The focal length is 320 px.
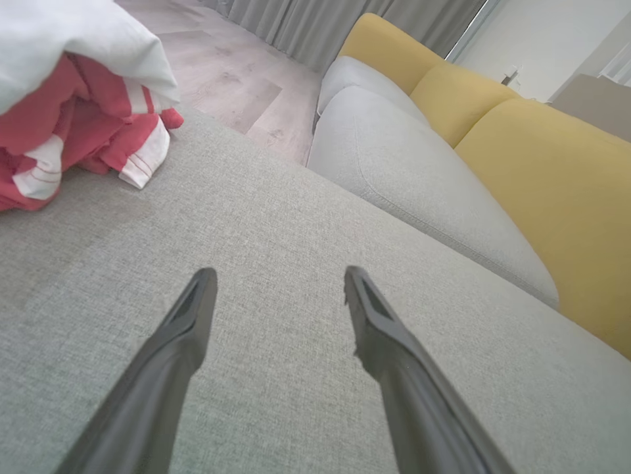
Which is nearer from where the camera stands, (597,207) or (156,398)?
(156,398)

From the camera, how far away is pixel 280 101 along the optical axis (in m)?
1.95

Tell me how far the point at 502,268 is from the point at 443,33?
3302 mm

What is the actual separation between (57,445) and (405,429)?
0.12 m

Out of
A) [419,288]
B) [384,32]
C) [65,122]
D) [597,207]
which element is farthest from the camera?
[384,32]

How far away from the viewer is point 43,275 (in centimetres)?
13.5

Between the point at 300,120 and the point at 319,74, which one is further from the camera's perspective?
the point at 319,74

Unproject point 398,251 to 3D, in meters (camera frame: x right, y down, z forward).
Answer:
(0.083, 0.015, 0.336)

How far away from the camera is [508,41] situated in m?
2.33

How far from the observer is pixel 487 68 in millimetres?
2420

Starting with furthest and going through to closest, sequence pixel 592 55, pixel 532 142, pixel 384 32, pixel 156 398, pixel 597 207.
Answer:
pixel 384 32
pixel 592 55
pixel 532 142
pixel 597 207
pixel 156 398

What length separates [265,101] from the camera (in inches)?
70.42

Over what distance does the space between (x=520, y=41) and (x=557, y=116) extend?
1.41 meters

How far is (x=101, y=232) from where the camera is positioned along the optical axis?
0.17 metres

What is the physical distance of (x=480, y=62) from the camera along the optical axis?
100.54 inches

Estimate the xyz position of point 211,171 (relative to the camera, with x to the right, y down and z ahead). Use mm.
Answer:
(-88, -56, 268)

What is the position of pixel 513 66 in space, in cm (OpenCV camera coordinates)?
(121.6, -105.1, 212.3)

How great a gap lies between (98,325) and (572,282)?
0.95 meters

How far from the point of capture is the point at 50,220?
15.6 cm

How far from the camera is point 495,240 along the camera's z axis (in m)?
0.70

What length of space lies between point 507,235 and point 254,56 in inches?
92.25

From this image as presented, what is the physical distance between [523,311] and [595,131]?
956 mm

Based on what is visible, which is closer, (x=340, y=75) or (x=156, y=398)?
(x=156, y=398)
